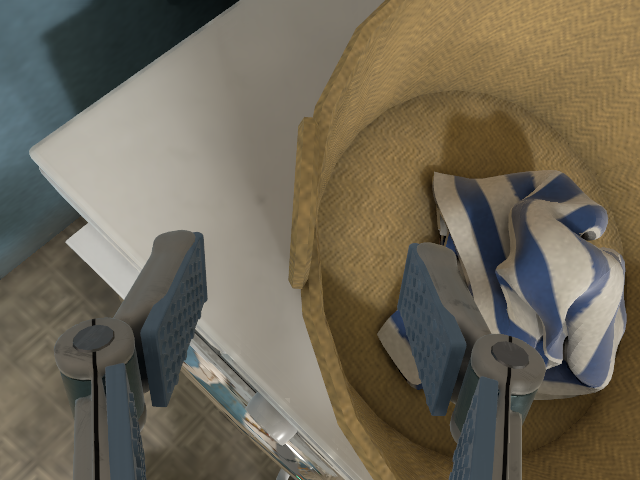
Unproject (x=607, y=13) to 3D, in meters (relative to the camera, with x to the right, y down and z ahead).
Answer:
(0.236, -0.186, 0.386)

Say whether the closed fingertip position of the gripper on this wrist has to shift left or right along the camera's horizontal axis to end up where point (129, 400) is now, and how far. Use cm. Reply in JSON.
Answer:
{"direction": "left", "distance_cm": 3.1}

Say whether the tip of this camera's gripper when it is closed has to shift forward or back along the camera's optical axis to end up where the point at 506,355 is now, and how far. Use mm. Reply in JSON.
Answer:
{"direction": "back", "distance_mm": 36}

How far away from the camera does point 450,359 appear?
0.345ft

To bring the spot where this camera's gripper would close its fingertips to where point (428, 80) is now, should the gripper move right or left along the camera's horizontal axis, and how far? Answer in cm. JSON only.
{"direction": "right", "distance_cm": 10.3}

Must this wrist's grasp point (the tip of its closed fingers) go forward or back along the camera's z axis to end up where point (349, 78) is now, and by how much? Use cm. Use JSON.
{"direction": "forward", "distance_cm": 13.2}

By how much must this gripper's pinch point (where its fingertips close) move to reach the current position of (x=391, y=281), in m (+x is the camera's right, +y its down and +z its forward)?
(0.067, 0.021, 0.273)

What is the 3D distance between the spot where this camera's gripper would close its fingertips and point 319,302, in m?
0.108

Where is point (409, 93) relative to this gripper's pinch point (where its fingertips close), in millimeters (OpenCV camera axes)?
(86, -149, 295)

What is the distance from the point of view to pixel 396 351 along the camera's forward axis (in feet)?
1.283

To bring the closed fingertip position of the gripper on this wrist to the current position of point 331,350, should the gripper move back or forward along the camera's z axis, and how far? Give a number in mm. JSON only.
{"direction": "forward", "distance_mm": 105}

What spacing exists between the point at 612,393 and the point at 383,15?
0.412 m

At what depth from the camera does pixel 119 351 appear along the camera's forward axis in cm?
9.3

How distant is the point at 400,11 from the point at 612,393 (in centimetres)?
40.6

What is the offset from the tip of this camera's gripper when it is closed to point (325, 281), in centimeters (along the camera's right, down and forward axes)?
(0.9, 1.9, 25.5)

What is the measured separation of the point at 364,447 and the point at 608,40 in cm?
39.6

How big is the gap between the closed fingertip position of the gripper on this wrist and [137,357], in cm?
4.8

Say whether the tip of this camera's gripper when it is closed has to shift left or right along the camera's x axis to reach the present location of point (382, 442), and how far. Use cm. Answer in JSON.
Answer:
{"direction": "right", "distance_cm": 4.4}

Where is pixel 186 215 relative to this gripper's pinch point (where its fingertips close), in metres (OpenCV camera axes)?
(-0.101, -0.034, 0.234)

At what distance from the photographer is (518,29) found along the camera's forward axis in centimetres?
39.9
